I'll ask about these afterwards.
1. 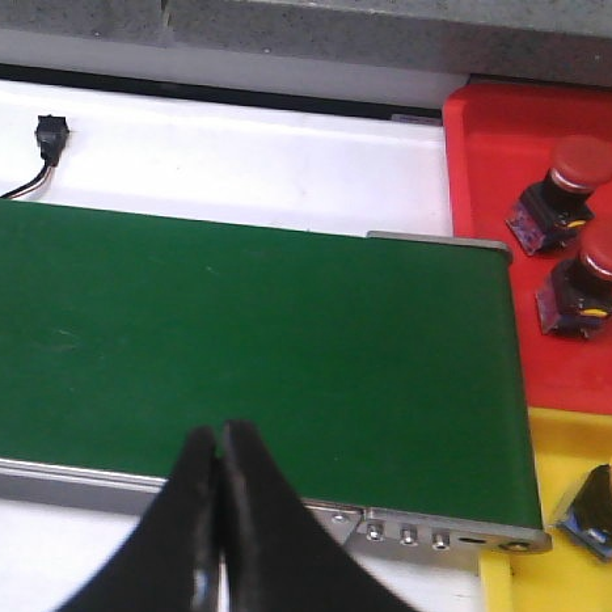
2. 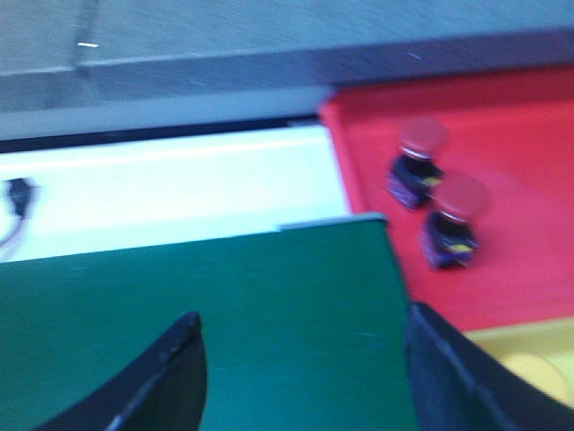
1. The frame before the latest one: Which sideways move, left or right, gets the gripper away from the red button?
left
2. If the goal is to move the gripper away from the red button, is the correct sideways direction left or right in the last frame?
left
